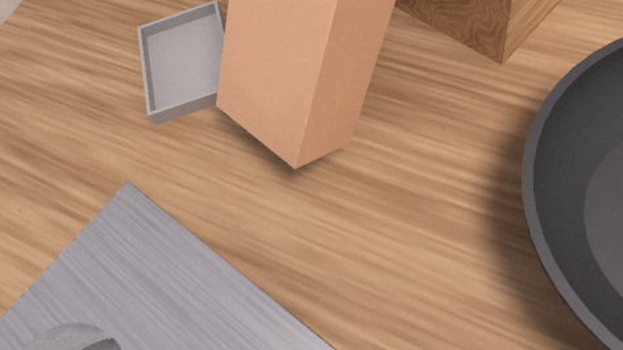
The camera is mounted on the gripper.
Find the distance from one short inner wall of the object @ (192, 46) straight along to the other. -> 7 centimetres
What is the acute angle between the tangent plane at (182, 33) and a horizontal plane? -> 1 deg
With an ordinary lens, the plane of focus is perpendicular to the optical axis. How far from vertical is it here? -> 61 deg
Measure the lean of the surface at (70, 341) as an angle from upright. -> 0 deg
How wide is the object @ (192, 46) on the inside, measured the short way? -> 5 centimetres
